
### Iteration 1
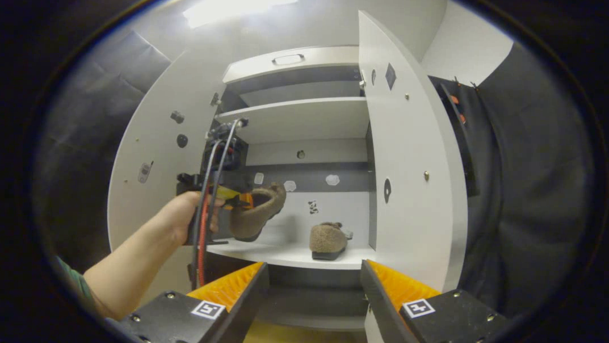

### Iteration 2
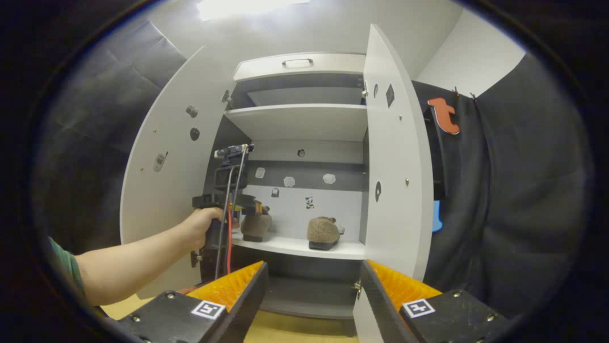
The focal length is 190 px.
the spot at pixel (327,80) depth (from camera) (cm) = 57.3
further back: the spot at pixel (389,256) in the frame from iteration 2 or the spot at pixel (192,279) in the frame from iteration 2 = spot at pixel (192,279) in the frame from iteration 2
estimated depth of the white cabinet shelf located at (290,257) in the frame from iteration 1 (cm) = 37.7
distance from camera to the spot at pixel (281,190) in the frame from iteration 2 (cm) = 72.3
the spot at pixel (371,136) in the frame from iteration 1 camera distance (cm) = 51.2
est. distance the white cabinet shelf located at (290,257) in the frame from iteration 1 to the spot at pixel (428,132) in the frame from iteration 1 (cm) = 39.2
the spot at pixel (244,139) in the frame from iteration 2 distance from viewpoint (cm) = 73.9
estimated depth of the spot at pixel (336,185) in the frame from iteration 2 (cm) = 68.8
